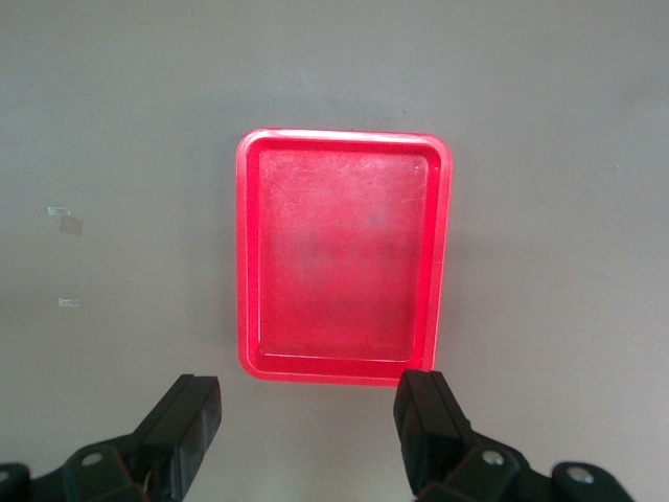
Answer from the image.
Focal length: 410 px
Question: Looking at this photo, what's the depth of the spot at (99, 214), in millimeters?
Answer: Looks like 546 mm.

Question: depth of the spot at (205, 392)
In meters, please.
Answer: Approximately 0.161 m.

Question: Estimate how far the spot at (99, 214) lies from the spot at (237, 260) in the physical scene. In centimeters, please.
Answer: Around 20.5 cm.

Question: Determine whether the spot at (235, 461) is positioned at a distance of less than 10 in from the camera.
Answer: No

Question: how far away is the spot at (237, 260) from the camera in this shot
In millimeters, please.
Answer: 524 mm or so.

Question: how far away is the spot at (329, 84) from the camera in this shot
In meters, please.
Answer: 0.502 m, roughly.

